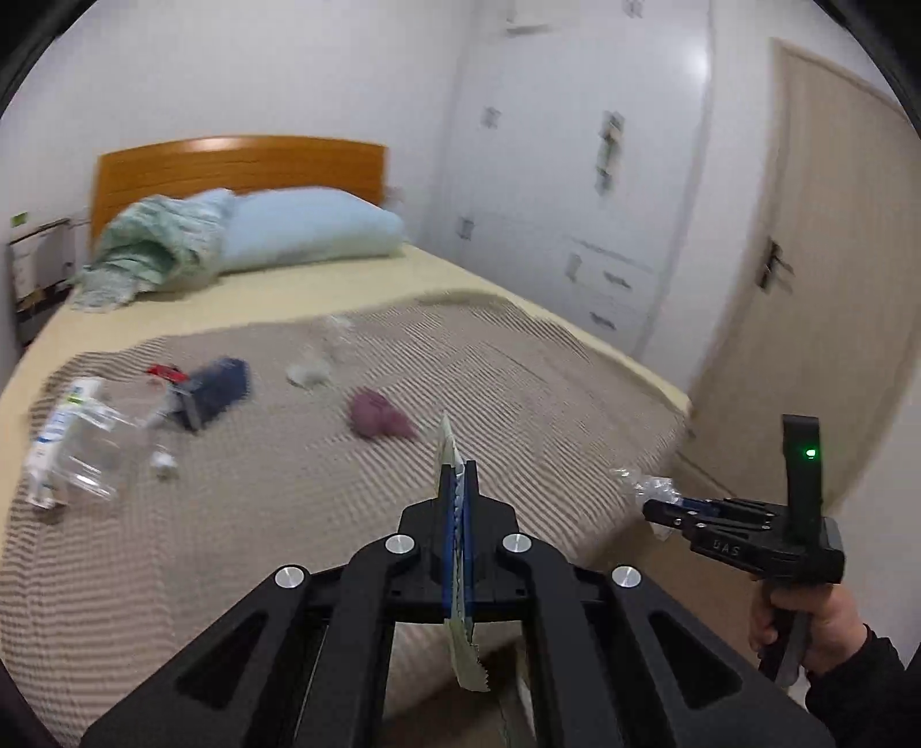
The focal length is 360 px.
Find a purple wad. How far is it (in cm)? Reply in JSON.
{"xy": [377, 416], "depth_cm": 51.1}
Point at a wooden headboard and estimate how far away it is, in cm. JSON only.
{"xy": [231, 163], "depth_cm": 124.4}
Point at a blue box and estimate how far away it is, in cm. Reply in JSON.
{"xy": [216, 388], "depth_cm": 43.0}
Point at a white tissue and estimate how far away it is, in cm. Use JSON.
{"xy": [308, 373], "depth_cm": 61.0}
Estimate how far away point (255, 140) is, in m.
1.264
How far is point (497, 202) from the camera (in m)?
1.806
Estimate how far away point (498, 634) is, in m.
0.347
